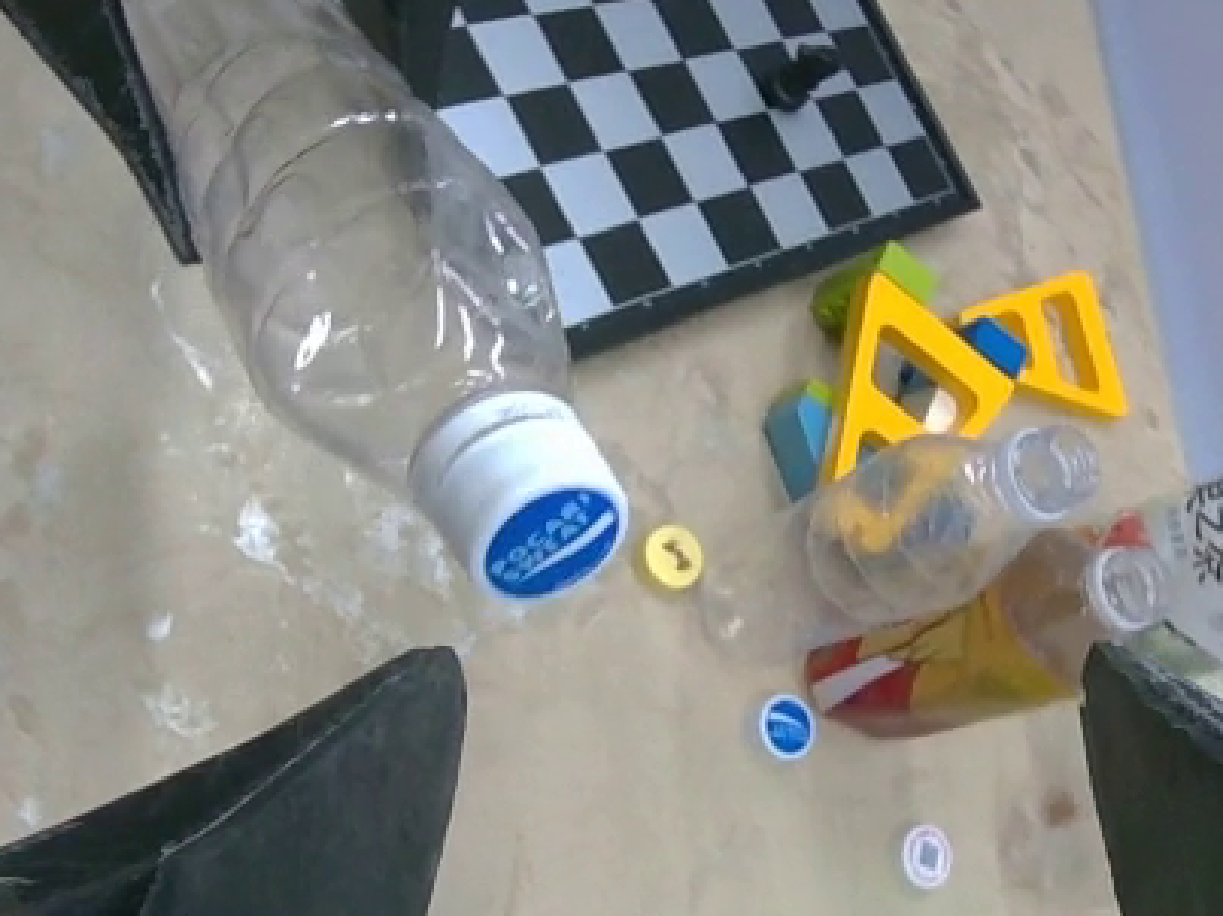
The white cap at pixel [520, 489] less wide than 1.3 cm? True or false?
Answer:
false
